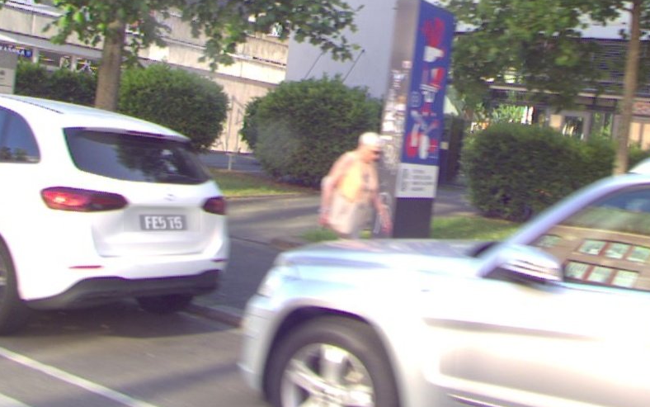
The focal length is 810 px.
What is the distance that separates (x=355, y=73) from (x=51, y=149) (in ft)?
72.8

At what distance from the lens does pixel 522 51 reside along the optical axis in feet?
41.1

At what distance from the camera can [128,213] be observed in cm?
554

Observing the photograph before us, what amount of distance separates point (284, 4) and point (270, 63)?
21704 mm

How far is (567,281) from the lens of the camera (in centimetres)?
338

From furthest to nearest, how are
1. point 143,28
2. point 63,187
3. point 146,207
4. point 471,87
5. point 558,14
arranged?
1. point 143,28
2. point 471,87
3. point 558,14
4. point 146,207
5. point 63,187

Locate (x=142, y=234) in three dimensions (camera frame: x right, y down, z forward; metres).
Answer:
(-1.24, 0.19, 5.65)

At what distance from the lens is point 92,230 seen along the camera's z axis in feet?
17.4

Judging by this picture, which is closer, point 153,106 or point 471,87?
point 471,87

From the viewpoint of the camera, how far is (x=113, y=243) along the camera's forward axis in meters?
5.48

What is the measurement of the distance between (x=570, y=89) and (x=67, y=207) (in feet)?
30.8

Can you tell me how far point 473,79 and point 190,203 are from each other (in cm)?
723

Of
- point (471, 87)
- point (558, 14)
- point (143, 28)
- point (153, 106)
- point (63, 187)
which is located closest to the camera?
point (63, 187)

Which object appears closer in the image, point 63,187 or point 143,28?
point 63,187

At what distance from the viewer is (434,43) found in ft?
32.5

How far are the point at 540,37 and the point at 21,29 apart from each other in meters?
17.7

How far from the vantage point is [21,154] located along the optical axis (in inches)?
217

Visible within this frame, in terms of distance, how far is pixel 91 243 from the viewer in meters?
5.29

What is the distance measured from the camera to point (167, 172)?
5.80 metres

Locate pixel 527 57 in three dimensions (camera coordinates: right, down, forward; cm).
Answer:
(318, -220, 1251)

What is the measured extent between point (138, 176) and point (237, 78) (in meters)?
27.8

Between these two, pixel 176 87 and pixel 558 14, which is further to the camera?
pixel 176 87

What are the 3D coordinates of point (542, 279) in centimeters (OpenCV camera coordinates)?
(92, 31, 343)
